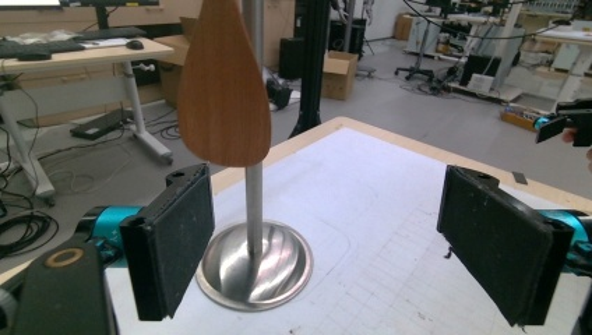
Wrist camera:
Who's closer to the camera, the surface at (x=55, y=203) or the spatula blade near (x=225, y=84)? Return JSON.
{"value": "spatula blade near (x=225, y=84)"}
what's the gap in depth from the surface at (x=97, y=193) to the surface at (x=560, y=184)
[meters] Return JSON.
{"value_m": 0.36}
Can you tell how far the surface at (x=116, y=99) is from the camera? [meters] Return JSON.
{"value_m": 1.79}
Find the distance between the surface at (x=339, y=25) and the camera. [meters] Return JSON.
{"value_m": 3.73}
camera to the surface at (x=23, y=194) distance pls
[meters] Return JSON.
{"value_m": 1.44}
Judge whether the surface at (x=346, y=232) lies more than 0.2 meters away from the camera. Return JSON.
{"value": true}
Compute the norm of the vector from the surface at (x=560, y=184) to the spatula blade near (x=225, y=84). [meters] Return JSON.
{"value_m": 2.36}
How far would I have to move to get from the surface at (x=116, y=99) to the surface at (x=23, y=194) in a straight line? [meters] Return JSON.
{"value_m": 0.68}
